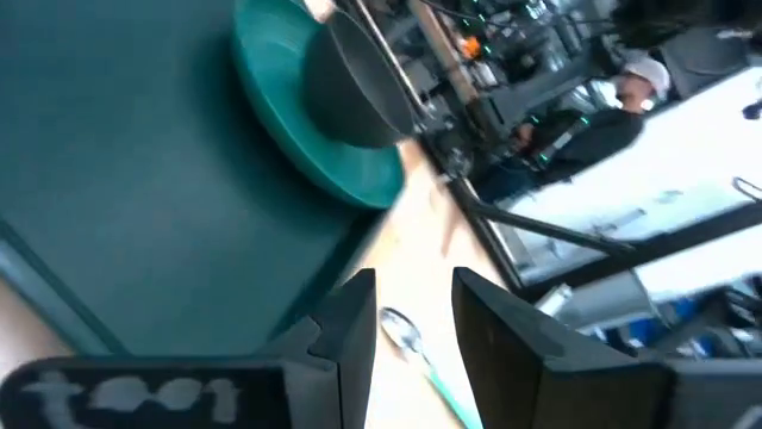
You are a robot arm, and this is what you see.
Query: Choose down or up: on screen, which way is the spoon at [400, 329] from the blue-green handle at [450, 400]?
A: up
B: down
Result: A
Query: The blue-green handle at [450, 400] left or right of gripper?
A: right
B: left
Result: A
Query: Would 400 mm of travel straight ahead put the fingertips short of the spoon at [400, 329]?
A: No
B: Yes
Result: A
